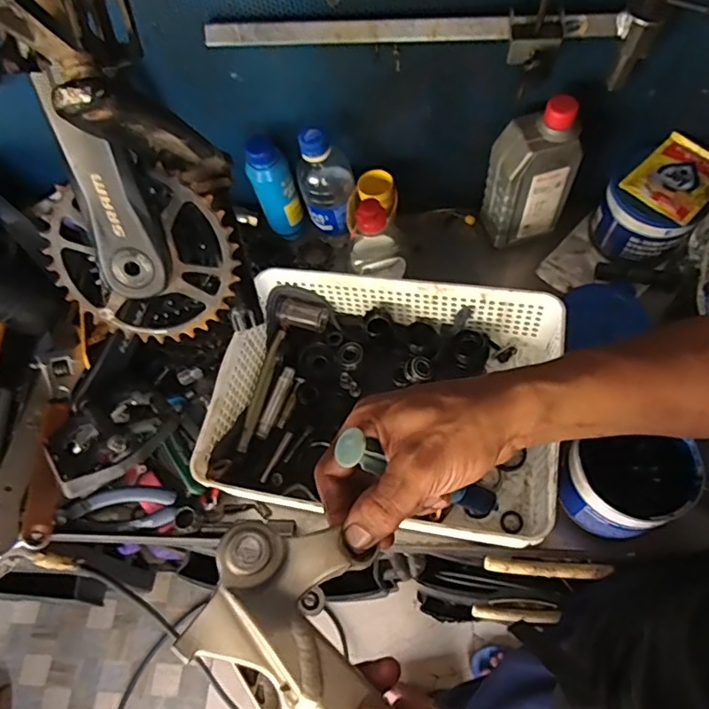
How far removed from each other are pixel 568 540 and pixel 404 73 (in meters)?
0.478

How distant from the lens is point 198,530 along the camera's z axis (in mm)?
553

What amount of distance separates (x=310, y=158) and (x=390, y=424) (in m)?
0.366

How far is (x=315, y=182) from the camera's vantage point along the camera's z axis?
60.8cm

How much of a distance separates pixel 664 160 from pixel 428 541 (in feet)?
1.569

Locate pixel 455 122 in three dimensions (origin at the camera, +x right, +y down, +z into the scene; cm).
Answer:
(11.0, -25.1, 59.5)

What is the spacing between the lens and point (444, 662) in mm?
1214

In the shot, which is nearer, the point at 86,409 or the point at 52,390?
the point at 86,409

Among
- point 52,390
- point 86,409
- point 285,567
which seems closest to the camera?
point 285,567

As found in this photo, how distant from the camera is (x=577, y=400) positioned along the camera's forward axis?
326mm

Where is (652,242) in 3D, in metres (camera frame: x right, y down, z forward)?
(0.324, -0.122, 0.596)

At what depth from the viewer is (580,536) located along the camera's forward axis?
518 millimetres

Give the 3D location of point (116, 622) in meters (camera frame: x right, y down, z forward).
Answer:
(-0.573, 0.646, 1.324)

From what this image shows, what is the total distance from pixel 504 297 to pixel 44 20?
1.469 ft

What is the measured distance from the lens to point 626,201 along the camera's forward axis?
586mm

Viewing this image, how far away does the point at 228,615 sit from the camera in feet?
0.944

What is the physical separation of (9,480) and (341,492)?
16.86 inches

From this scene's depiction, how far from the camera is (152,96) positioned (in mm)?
574

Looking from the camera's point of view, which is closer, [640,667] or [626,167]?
[640,667]

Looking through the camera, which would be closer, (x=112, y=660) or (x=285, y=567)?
(x=285, y=567)

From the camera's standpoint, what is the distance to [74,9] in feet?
0.800

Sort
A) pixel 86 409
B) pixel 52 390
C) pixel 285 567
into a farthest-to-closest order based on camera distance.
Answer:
pixel 52 390 → pixel 86 409 → pixel 285 567

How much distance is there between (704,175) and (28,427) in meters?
0.772
